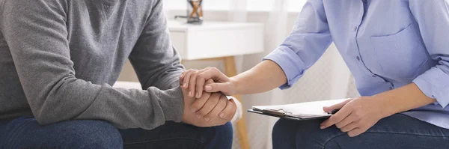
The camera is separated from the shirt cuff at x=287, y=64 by 278.9 centimetres.
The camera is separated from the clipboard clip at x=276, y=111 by 255.0 centimetres.
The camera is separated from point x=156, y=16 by 299.6 centimetres.
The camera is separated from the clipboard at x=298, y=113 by 257.0 centimetres.
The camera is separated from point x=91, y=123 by 244.6 centimetres.
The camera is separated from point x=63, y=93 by 246.2 centimetres.
